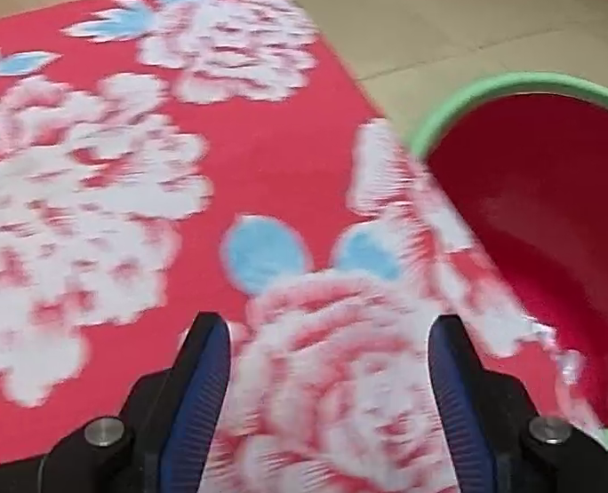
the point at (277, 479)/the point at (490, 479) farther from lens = point at (277, 479)
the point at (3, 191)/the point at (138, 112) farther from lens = point at (138, 112)
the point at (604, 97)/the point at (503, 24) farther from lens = point at (503, 24)
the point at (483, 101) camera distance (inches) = 12
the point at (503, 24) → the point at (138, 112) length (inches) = 57
